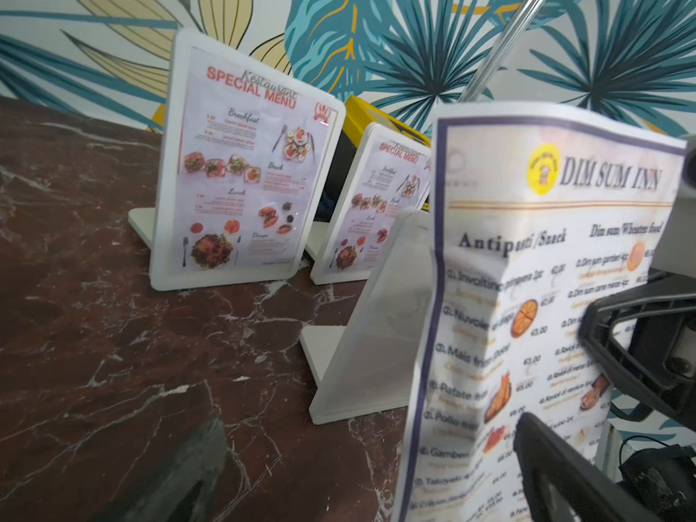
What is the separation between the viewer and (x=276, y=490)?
0.25 meters

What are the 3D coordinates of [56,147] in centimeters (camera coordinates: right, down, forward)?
(-34.4, -12.7, 37.4)

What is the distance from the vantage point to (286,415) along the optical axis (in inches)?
11.47

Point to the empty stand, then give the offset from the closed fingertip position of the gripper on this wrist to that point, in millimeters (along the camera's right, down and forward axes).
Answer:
[374,325], offset (17, 4, 166)

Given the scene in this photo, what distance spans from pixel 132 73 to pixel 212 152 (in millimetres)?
313

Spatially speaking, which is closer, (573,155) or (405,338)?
(573,155)

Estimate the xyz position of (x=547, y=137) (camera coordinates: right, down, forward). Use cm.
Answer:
(5.6, -3.2, 7.7)

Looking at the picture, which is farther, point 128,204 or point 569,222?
point 128,204

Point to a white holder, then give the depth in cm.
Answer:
[168,180], 26.5 cm

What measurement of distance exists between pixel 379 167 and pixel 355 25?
35.9cm

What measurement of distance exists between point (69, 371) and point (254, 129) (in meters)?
0.23

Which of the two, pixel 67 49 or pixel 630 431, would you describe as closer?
pixel 67 49

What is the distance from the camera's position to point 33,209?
12.13 inches

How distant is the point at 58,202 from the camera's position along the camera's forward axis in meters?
0.33

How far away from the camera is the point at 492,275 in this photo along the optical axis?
0.09m

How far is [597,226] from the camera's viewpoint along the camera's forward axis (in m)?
0.10

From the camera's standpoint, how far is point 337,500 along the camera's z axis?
0.863 feet

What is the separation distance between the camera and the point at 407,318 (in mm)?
278

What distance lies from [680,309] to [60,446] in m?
0.37
